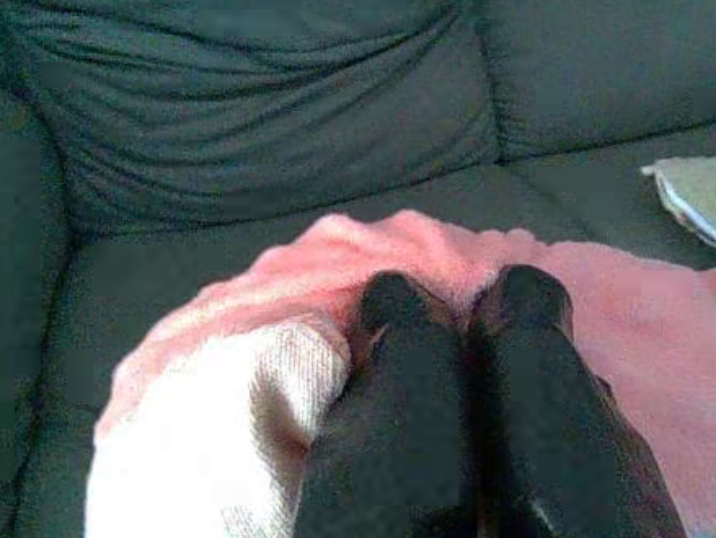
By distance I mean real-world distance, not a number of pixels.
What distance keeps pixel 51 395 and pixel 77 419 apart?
0.121ft

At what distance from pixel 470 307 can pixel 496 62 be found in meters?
0.769

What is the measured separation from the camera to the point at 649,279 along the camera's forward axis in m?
0.122

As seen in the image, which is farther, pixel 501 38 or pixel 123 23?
pixel 501 38

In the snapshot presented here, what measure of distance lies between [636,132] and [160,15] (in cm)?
58.5

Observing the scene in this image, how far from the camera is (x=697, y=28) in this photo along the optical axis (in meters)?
0.820

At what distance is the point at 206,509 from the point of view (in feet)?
0.260

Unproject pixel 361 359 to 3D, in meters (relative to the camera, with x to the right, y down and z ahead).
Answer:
(0.000, 0.011, 0.077)

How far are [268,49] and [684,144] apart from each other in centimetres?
53.2

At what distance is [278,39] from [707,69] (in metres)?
0.560

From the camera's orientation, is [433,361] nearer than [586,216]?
Yes

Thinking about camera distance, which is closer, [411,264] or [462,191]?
[411,264]

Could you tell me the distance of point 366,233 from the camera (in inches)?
4.68

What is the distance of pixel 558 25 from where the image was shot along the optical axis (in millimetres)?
798

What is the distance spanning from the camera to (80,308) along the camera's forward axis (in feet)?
2.012

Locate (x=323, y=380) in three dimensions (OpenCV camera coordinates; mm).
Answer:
(-4, 12, 74)

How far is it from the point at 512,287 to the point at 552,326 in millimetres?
13

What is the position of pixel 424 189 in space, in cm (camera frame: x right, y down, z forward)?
(7.8, -9.1, 75.9)

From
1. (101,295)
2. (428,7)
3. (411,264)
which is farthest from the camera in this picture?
(428,7)

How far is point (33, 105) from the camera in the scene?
69.9 cm

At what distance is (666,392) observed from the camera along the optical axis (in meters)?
0.099

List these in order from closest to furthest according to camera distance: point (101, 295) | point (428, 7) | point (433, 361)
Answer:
point (433, 361) → point (101, 295) → point (428, 7)

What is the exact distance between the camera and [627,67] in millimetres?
809
